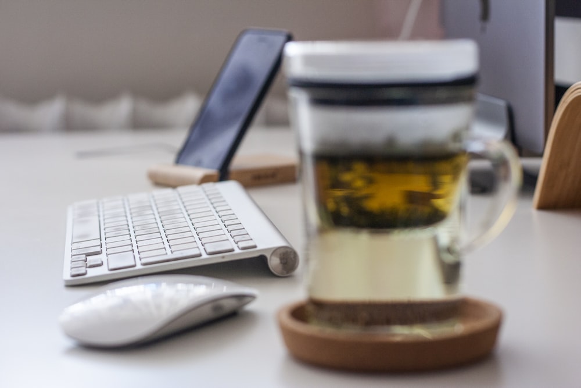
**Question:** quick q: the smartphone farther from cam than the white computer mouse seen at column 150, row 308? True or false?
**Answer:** true

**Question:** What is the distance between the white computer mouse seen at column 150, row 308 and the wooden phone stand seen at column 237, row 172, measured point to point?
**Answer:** ~44 cm

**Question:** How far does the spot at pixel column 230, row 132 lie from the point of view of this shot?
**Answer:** ~98 cm

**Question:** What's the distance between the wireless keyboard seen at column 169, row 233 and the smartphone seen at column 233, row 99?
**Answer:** ~32 cm

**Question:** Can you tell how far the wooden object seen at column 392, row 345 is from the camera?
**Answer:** ~51 cm

